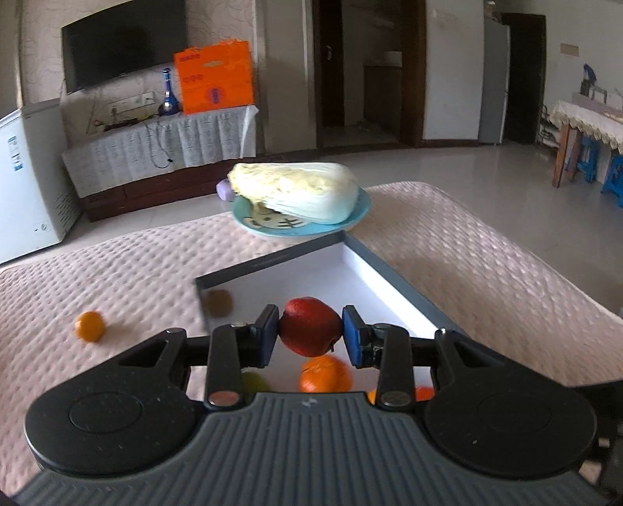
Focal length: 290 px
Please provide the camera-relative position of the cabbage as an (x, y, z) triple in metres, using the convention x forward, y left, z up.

[0.373, -0.005, 0.067]

